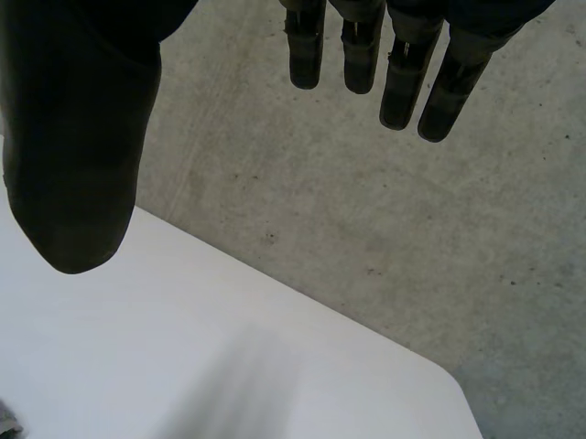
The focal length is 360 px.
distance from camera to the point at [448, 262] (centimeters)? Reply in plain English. From the viewpoint of this photo, the point at [448, 262] is 66.3 cm away.
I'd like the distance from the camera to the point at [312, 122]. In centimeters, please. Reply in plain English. The point at [312, 122] lies at roughly 65.4 cm from the camera.
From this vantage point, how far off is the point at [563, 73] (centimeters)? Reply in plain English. By my estimate, the point at [563, 73] is 57.0 cm from the camera.
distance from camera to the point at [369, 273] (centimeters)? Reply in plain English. Measured from the camera, the point at [369, 273] is 69.3 cm away.
